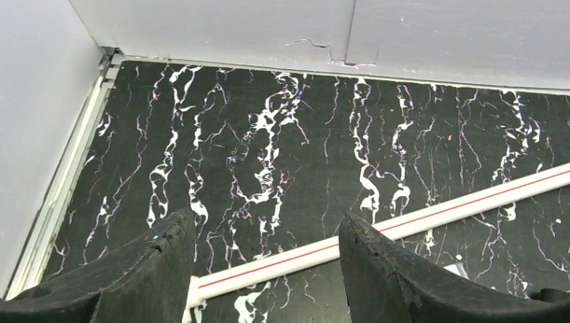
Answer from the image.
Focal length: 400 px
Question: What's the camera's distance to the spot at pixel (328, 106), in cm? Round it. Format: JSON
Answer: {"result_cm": 58}

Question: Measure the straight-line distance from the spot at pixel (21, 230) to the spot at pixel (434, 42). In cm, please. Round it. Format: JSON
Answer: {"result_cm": 62}

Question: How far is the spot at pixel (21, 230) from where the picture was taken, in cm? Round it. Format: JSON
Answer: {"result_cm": 53}

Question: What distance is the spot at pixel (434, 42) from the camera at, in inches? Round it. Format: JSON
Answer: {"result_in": 22}

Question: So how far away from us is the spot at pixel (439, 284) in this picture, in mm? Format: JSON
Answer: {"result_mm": 81}

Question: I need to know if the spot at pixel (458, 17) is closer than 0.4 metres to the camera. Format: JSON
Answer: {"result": false}

